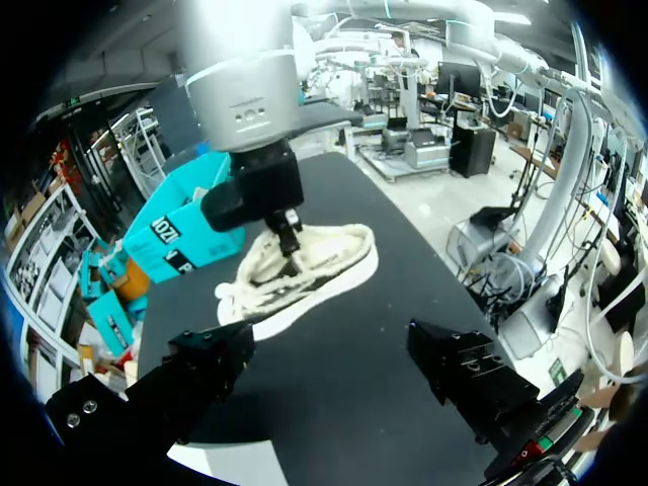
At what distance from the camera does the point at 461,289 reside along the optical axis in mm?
309

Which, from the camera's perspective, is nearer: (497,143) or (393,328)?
(393,328)

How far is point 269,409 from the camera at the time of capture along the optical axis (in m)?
0.229

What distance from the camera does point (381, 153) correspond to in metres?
2.176

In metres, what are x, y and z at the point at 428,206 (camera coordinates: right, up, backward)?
(0.804, 0.349, -1.594)

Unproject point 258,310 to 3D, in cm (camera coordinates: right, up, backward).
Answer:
(-9.4, -8.1, -26.5)

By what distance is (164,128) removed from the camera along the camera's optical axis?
105.4cm

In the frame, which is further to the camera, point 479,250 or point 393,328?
point 479,250

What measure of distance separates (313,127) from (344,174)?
79.1cm

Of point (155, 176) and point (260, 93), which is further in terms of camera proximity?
point (155, 176)

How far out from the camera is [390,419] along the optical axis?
200 mm

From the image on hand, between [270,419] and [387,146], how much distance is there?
97.63 inches

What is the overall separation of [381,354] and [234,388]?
8.97 inches

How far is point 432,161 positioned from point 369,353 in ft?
6.733

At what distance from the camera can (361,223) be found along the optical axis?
45.7 cm

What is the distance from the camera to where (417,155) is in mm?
1724

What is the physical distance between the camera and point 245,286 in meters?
0.274
